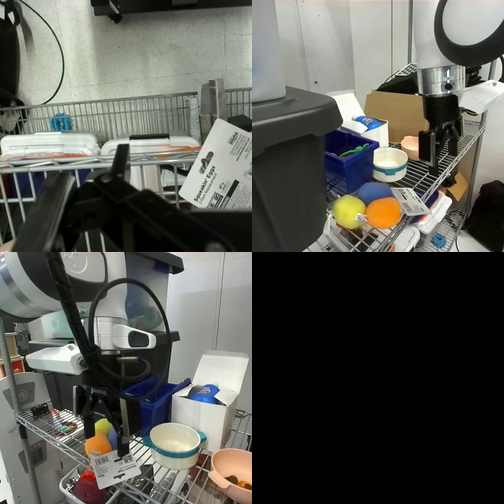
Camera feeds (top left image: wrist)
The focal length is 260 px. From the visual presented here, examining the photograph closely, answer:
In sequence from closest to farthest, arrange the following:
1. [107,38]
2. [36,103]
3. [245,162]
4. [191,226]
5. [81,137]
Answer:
[191,226], [245,162], [81,137], [107,38], [36,103]

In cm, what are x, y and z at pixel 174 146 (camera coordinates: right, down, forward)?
(13.4, 5.6, 69.2)

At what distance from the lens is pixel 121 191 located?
0.343 feet

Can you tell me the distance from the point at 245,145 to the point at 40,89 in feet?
3.14

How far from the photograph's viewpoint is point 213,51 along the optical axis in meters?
0.92

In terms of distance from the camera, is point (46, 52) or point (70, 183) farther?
point (46, 52)

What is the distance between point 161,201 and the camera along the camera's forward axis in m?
0.09

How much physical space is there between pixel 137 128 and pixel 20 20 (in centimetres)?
59.7

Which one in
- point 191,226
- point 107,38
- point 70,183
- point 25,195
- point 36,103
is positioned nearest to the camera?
point 191,226

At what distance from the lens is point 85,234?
34.1cm

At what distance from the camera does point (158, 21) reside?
0.93 metres

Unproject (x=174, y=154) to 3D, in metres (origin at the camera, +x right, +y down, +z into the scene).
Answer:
(0.058, 0.034, 0.304)

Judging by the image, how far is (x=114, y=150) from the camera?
729mm

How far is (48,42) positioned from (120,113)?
388 millimetres

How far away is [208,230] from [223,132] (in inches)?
8.09

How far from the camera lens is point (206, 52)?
0.92 metres

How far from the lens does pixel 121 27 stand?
3.148 ft

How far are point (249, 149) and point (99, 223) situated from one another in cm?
19.1

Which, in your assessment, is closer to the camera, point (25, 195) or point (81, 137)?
point (25, 195)

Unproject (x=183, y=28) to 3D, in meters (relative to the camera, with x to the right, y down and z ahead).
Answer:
(0.207, -0.357, 0.919)

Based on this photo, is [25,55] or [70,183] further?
[25,55]

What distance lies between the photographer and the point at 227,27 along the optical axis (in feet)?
2.92

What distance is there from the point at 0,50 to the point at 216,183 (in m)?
0.92
